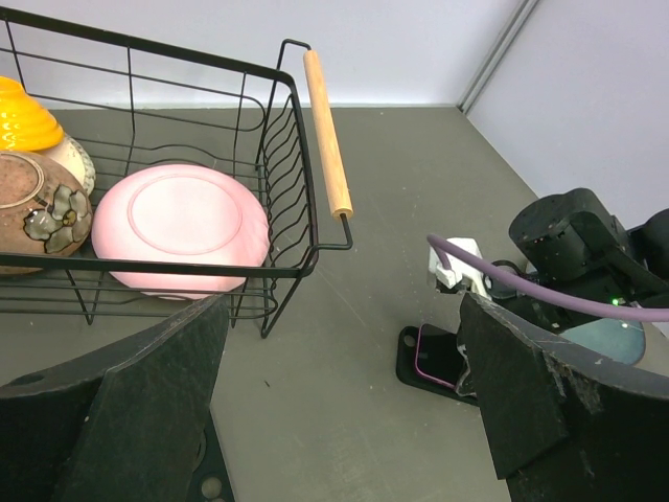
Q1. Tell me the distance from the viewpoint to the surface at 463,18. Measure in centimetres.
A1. I'd estimate 81.2 centimetres.

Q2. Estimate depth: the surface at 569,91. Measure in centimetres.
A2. I'd estimate 81.5 centimetres.

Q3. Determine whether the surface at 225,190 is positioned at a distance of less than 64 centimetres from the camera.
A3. yes

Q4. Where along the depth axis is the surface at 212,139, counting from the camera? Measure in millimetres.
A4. Approximately 626 millimetres.

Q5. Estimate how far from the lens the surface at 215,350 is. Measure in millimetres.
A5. It's 136 millimetres away.

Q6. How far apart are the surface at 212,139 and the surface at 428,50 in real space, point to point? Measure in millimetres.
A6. That's roughly 499 millimetres.

